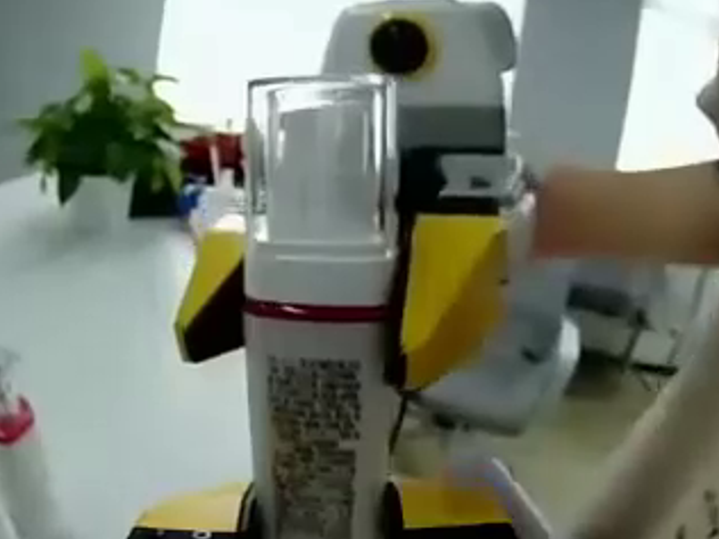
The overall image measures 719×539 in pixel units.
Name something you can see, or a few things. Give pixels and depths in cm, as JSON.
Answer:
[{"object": "potted plant", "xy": [103, 128], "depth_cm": 86.0}, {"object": "white pump bottle", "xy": [319, 401], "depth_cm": 8.2}, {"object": "pink-capped bottle", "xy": [14, 451], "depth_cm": 23.0}]

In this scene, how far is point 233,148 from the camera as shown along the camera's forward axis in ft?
4.581

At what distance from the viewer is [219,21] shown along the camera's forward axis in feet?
6.819

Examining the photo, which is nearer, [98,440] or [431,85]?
[431,85]

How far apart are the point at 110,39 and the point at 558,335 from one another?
2454 mm

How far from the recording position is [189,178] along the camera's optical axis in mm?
1153

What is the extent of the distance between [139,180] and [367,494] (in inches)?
42.69

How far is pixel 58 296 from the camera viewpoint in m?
0.638

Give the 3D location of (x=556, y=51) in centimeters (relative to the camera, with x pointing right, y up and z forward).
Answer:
(94.5, 101.2, 196.6)

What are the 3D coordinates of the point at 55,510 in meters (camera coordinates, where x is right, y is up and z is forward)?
(-0.227, -0.186, 0.281)

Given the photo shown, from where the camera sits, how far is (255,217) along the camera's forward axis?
81 millimetres

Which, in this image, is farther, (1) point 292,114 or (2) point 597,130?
(2) point 597,130

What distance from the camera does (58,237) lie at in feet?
2.824

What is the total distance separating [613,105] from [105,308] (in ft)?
7.505

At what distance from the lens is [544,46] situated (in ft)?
6.455

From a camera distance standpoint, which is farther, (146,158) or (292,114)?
(146,158)

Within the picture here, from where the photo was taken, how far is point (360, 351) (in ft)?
0.261

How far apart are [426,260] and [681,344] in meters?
2.676
